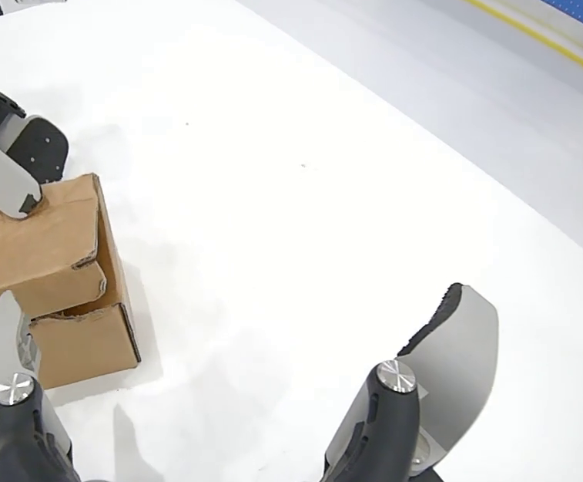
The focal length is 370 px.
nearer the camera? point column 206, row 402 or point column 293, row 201 point column 206, row 402
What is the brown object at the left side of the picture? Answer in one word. Box
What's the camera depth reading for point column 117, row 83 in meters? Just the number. 0.346
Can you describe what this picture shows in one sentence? A brown cardboard box sits on a white surface at the left, with another gripper at its top and the camera's own gripper fingers along the bottom edge.
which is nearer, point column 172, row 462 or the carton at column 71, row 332 carton at column 71, row 332
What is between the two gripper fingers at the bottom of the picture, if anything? Nothing, just the white surface.
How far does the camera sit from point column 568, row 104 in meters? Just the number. 1.941
